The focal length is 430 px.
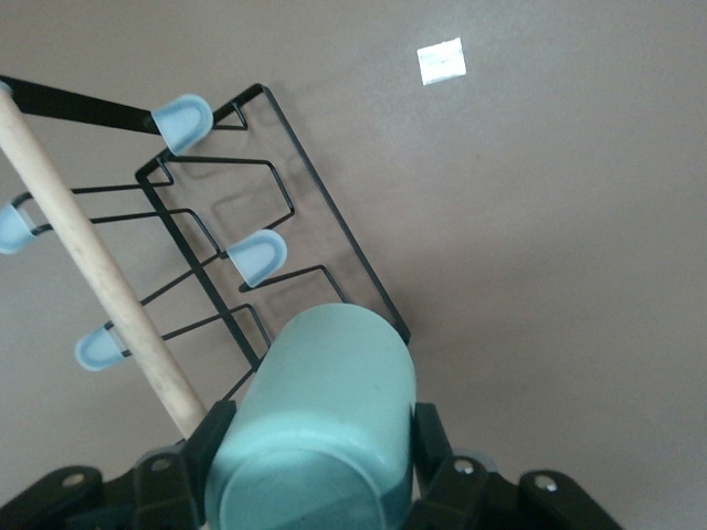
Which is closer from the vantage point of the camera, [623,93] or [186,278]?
[623,93]

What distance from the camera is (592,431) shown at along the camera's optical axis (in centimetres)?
32.8

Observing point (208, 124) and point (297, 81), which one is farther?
point (297, 81)

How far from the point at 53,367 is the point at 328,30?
39.8cm

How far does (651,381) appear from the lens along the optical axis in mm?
313

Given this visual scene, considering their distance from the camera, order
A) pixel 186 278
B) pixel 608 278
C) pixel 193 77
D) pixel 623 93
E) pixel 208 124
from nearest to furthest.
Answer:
1. pixel 208 124
2. pixel 623 93
3. pixel 608 278
4. pixel 193 77
5. pixel 186 278

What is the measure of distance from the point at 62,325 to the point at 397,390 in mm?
383

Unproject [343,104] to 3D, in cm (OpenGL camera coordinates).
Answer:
(-1.0, 11.9, -31.2)

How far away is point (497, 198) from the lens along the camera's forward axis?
1.005 ft

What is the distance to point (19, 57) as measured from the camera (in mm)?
349

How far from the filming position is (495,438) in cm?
34.4

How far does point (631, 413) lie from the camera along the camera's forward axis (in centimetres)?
32.0

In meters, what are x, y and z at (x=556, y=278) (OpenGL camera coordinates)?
(0.146, -0.009, -0.310)

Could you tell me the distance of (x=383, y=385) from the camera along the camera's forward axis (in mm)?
147

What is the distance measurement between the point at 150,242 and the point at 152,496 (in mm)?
303

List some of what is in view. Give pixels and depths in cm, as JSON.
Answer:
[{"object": "round light wooden rod", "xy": [105, 285], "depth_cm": 15.1}]

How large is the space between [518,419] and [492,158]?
203 mm

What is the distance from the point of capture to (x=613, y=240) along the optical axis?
298mm
